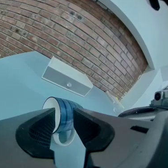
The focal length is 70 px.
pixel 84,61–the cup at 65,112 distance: 54cm.
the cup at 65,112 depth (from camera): 12cm.
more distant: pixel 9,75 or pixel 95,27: Pixel 95,27.
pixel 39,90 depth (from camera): 19cm.
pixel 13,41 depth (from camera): 31cm.
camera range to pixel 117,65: 70cm.
